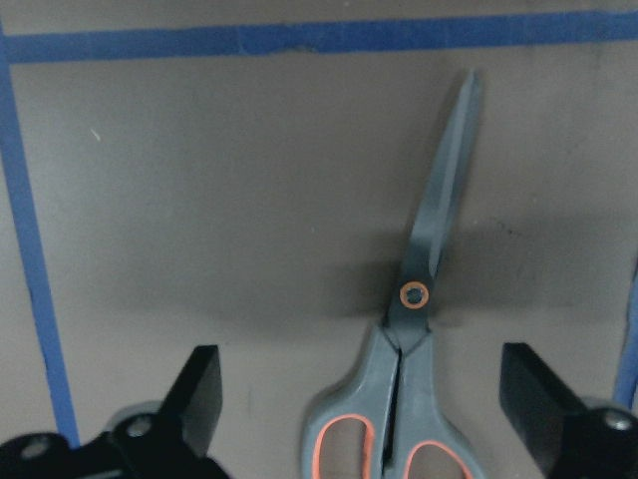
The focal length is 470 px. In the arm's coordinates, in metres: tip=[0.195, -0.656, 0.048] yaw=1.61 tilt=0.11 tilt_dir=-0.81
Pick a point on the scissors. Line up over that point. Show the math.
Scissors: at (389, 396)
Going straight down, the gripper lands at: (364, 301)
Error right in the image ≈ 0.011 m
Error up in the image ≈ -0.041 m
Image right, in the arm's axes = (cos(yaw), sin(yaw)) = (cos(1.61), sin(1.61)) = (-0.039, 0.999)
Image up, in the arm's axes = (-sin(yaw), cos(yaw)) = (-0.999, -0.039)
Move = error right * image right + error up * image up = 0.011 * (-0.039, 0.999) + (-0.041) * (-0.999, -0.039) = (0.041, 0.013) m
Goal = tip + move = (0.195, -0.656) + (0.041, 0.013) = (0.236, -0.643) m
Length of the move = sqrt(0.041^2 + 0.013^2) = 0.043 m
Lined up already (within 0.02 m)? 0.043 >= 0.02, so no
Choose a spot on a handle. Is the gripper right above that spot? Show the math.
Handle: at (364, 398)
Going straight down, the gripper lands at: (364, 301)
Error right in the image ≈ 0.000 m
Error up in the image ≈ -0.044 m
Image right, in the arm's axes = (cos(yaw), sin(yaw)) = (cos(1.61), sin(1.61)) = (-0.039, 0.999)
Image up, in the arm's axes = (-sin(yaw), cos(yaw)) = (-0.999, -0.039)
Move = error right * image right + error up * image up = 0.000 * (-0.039, 0.999) + (-0.044) * (-0.999, -0.039) = (0.044, 0.002) m
Goal = tip + move = (0.195, -0.656) + (0.044, 0.002) = (0.239, -0.654) m
Length of the move = sqrt(0.044^2 + 0.002^2) = 0.044 m
Lined up (within 0.02 m)? 0.044 >= 0.02, so no
